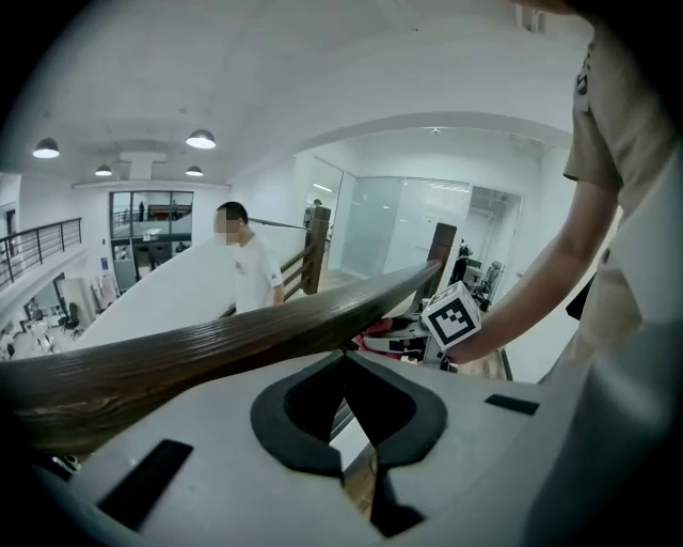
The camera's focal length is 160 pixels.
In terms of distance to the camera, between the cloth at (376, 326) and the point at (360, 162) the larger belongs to the point at (360, 162).
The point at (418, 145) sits 2.61 m from the camera.
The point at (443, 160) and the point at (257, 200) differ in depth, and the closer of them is the point at (443, 160).
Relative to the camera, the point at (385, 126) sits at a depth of 1.26 m.
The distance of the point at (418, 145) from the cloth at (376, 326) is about 3.85 m.
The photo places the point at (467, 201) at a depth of 2.32 m.
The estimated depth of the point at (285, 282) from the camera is 1.89 m.
